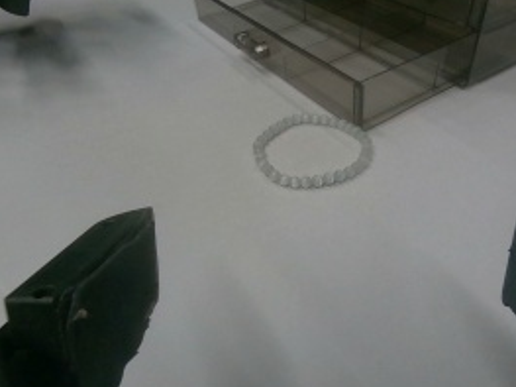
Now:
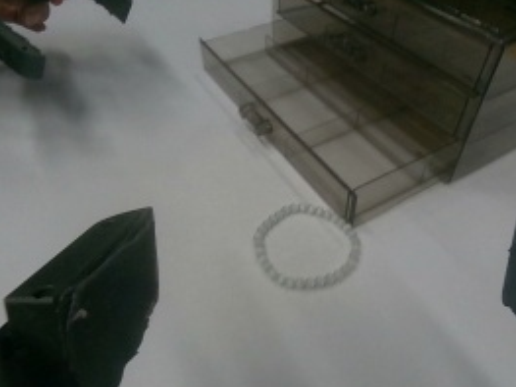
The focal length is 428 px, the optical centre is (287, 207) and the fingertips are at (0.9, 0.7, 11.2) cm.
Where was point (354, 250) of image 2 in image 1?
[365, 149]
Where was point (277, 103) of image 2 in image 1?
[273, 28]
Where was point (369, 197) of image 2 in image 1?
[379, 103]
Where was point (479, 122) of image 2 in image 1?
[493, 11]
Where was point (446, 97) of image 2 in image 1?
out of view
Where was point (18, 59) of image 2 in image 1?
out of view
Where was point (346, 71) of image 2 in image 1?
[347, 7]
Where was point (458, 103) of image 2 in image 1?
out of view
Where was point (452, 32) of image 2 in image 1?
out of view
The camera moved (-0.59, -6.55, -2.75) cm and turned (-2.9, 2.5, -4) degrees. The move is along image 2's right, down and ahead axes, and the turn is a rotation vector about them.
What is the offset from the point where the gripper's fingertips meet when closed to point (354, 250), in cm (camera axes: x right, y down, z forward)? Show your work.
Same point in image 1: (365, 149)
Lens distortion: small
Without the rotation = (365, 149) rotated by (2.9, -2.5, 4) degrees = (351, 132)
Disparity in y = 132 − 250 = -118 px
Pixels from centre = 132 − 207 = -75 px
Depth = (focal length × move down − pixels from centre × move ahead) / disparity = (428 × (-6.55) − (-75) × (-2.75)) / (-118) = (-2803.4 − 206.25) / (-118) = -3009.65 / (-118) = 25.5 cm
Right of the camera = (x − centre x) × depth / focal length = (354 − 287) × 25.5 / 428 = 4.0 cm
Down from the camera = (y − centre y) × depth / focal length = (250 − 207) × 25.5 / 428 = 2.6 cm
Offset = (right, down, depth) − fingertips = (4.0, 2.6, 25.5) − (0.9, 0.7, 11.2) = (3.1, 1.9, 14.3) cm
If I closed now, would that point be between the fingertips? no
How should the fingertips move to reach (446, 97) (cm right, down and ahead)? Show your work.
Same point in image 1: out of view, so can't triangulate
Estimated depth ≈ 27.2 cm
Right of the camera = (x − centre x) × depth / focal length = (446 − 287) × 27.2 / 428 = 10.1 cm
Down from the camera = (y − centre y) × depth / focal length = (97 − 207) × 27.2 / 428 = -7.0 cm
Offset = (right, down, depth) − fingertips = (10.1, -7.0, 27.2) − (0.9, 0.7, 11.2) = (9.2, -7.7, 16.0) cm
If I closed now, would that point be between the fingertips? no
